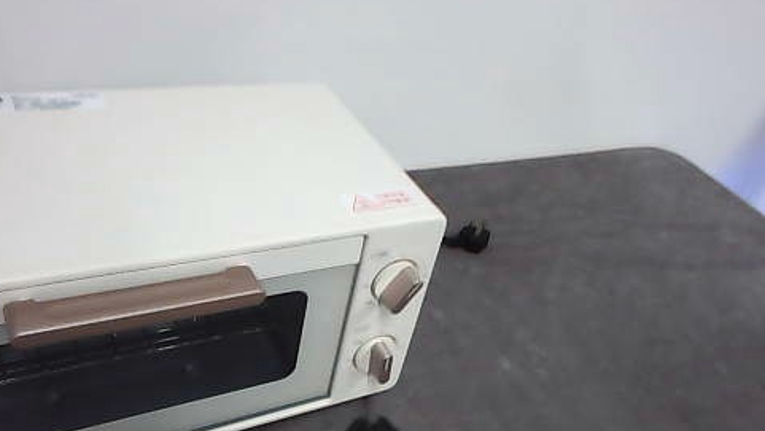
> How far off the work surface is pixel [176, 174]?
~8.0 inches
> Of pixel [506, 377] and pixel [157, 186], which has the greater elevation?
Pixel [157, 186]
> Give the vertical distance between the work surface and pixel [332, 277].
~6.4 inches
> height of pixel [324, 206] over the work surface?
~8.0 inches
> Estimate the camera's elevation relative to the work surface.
~18.3 inches
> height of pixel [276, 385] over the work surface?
~2.5 inches
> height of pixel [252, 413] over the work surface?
~1.5 inches
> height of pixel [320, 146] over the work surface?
~8.0 inches
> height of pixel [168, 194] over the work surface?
~8.0 inches
